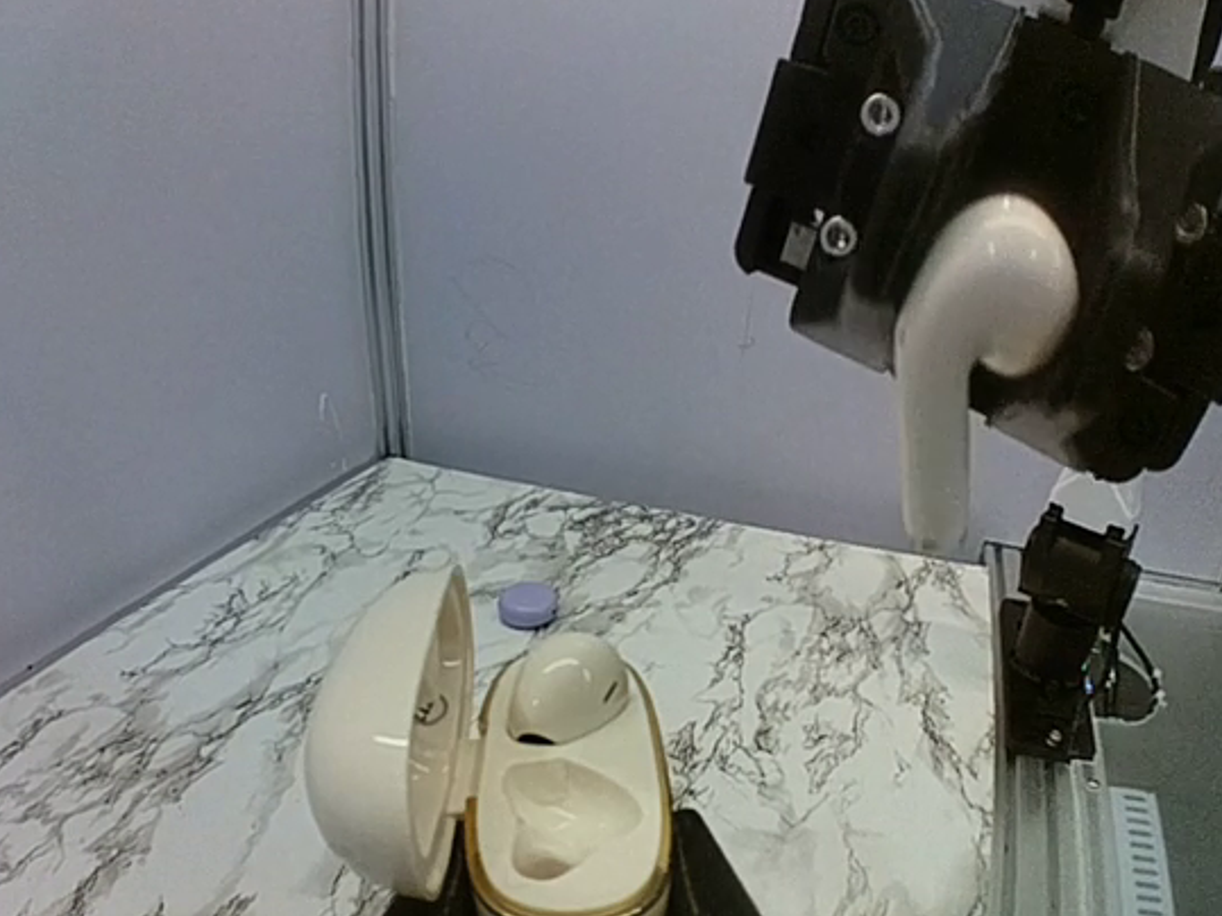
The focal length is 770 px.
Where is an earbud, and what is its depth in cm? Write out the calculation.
Position in the image: (574, 690)
Edges: (515, 688), (629, 688)
Span in pixels = 629 − 515 = 114 px
Actual span ≈ 1.5 cm
Depth = focal length × actual span ÷ span in pixels = 770 × 1.5 ÷ 114 = 10.1 cm
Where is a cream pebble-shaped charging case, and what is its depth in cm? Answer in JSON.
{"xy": [567, 821], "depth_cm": 7.8}
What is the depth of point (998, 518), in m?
0.693
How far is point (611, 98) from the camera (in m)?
0.727
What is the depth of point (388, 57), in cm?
81.8
